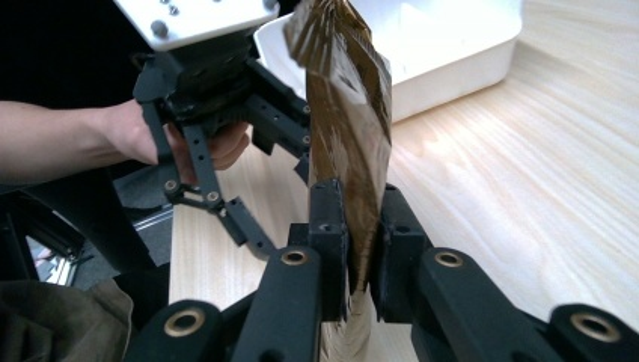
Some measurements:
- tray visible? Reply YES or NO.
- YES
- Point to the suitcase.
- This photo doesn't show any suitcase.
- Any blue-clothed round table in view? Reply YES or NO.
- NO
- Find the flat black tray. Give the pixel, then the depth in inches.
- I don't see a flat black tray.
